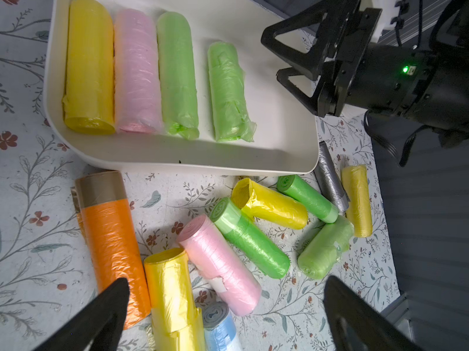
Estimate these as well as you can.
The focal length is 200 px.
Input: If the yellow roll seen at <89, 67> were nudged away from the picture's centre line, which way would it travel, left or right?
Output: left
Input: Horizontally in the camera view, the space between the grey roll seen at <328, 179> and the pink roll seen at <137, 70> lies on which side of the grey roll seen at <328, 179>, left or right?
Output: left
Input: After turning the image a quarter turn clockwise, would the grey roll seen at <328, 179> sit above or below the yellow roll seen at <89, 67>?
Output: below
Input: Which has less clearance from the photo's top edge, the orange roll seen at <111, 243> or the pink roll seen at <137, 70>?
Output: the pink roll
